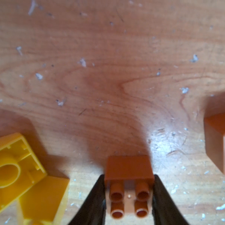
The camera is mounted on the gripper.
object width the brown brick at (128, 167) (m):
0.029
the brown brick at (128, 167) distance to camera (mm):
86
